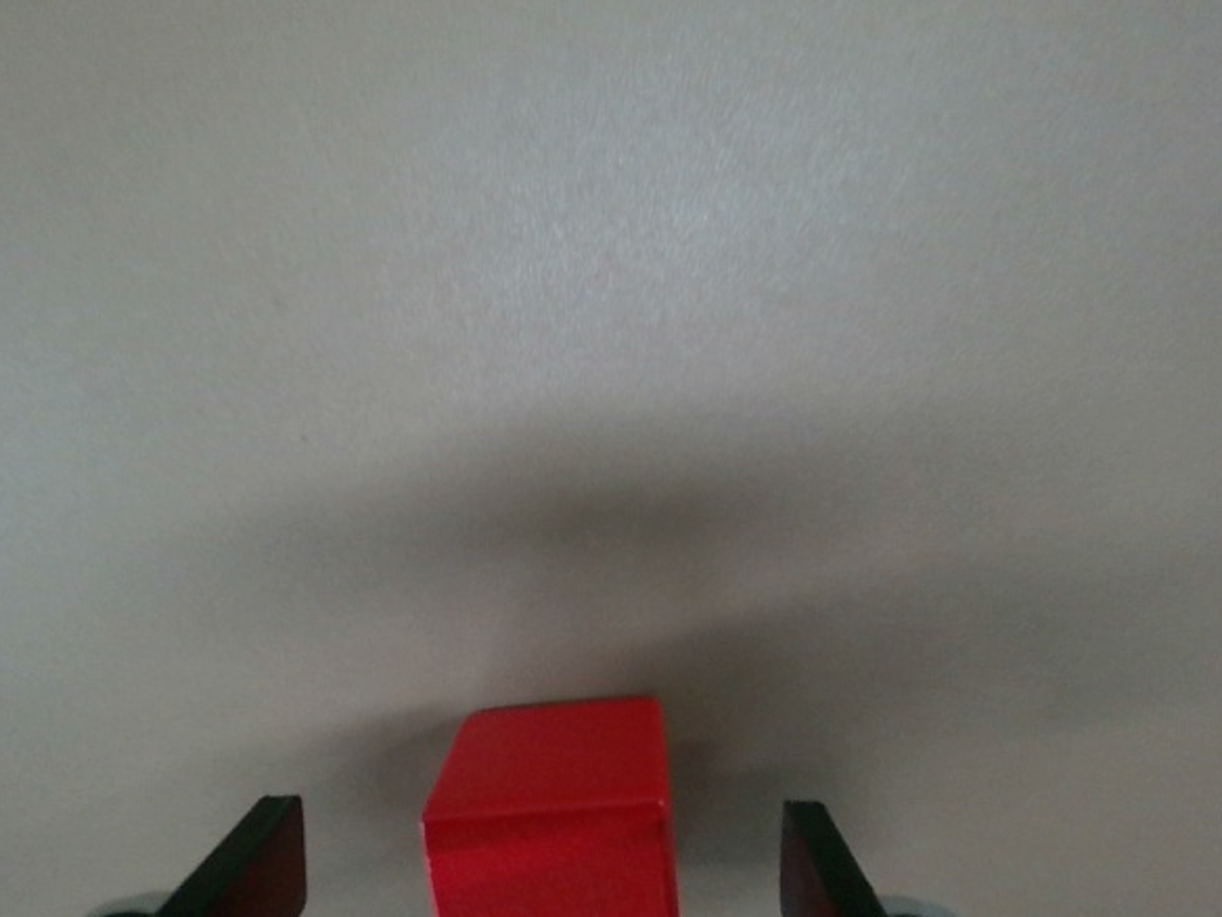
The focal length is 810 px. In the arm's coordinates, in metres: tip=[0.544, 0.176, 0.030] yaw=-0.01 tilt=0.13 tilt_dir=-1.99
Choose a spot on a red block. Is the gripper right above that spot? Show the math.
Red block: pixel (553, 848)
Where the gripper would land: (545, 818)
Gap right in the picture ≈ 0.003 m
Gap up in the picture ≈ 0.004 m
Picture right, in the arm's axes = (cos(yaw), sin(yaw)) = (cos(-0.01), sin(-0.01)) = (1.000, -0.010)
Picture up, in the arm's axes = (-sin(yaw), cos(yaw)) = (0.010, 1.000)
Move = gap right · picture right + gap up · picture up = 0.003 · (1.000, -0.010) + 0.004 · (0.010, 1.000) = (0.003, 0.004) m
Goal = tip + move = (0.544, 0.176) + (0.003, 0.004) = (0.547, 0.180) m
Distance to move = √(0.003² + 0.004²) = 0.005 m
Lined up (within 0.02 m)? 0.005 < 0.02, so yes
